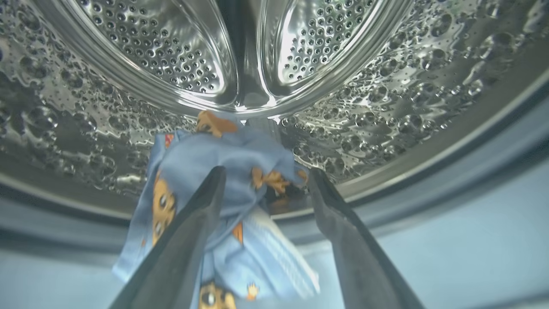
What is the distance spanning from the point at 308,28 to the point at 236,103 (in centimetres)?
14.6

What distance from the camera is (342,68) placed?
296 mm

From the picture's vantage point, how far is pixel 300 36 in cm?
27.5

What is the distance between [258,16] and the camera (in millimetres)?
249

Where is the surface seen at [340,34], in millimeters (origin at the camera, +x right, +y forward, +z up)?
(88, 274, 151)

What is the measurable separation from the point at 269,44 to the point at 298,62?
0.048 m

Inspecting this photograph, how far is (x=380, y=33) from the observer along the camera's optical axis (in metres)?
0.257

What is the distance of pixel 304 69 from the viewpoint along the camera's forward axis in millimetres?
303

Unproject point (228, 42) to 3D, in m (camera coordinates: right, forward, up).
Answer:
(-0.059, 0.272, 0.139)

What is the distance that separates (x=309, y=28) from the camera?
0.270 metres

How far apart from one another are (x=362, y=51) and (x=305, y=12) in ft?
0.296

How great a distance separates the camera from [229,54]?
0.283 m

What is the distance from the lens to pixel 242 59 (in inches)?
11.27

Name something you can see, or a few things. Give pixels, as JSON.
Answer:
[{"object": "clothes", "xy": [223, 162]}, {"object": "steel drum", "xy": [386, 107]}]

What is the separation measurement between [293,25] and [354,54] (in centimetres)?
9.0
